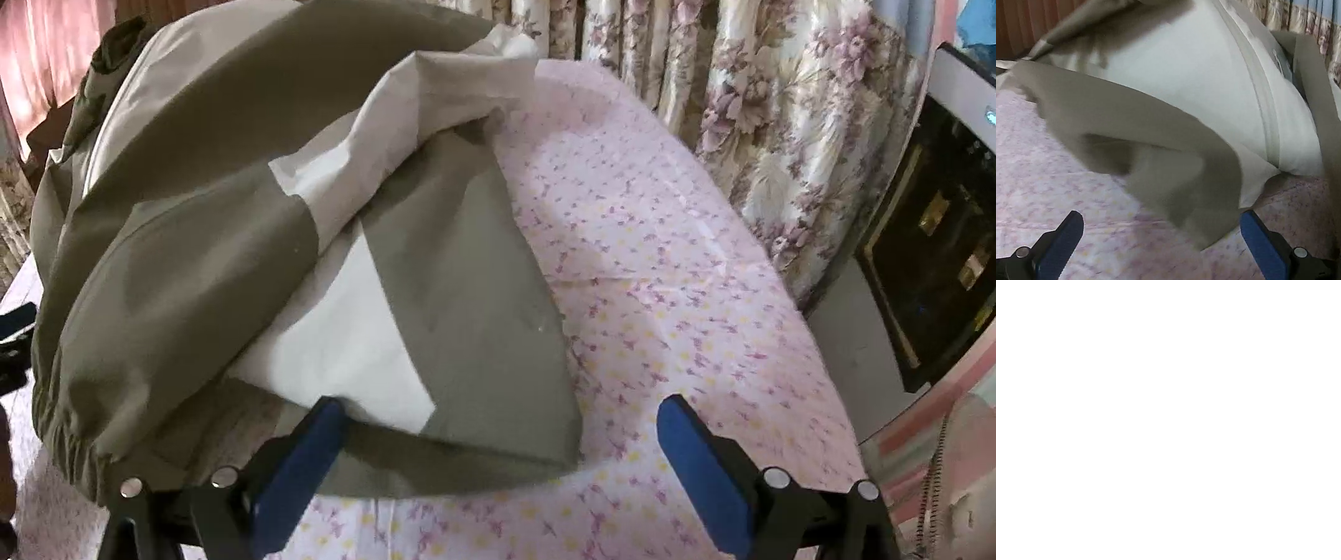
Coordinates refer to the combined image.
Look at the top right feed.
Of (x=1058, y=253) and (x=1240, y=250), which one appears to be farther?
(x=1240, y=250)

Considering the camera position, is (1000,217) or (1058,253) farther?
(1000,217)

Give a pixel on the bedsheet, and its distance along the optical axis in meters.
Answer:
(1067, 178), 0.167 meters

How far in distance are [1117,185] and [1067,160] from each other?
74 mm

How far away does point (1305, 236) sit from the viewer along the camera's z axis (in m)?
0.12

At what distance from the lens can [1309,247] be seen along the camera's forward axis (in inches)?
4.22

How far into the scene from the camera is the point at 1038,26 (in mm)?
2230

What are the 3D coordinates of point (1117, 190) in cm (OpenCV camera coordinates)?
(-4.3, 4.2, 15.4)

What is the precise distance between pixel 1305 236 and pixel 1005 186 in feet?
1.00

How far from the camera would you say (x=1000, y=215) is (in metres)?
0.12

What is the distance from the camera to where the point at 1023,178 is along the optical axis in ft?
0.54

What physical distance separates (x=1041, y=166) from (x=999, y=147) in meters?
0.12

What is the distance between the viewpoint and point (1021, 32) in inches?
85.75

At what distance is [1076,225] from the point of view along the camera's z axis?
87 mm

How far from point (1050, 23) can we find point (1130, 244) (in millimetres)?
3492

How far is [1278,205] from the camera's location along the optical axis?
14.1 centimetres

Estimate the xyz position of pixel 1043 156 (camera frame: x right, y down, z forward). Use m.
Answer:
(-0.146, 0.017, 0.191)

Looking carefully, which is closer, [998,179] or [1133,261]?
[1133,261]
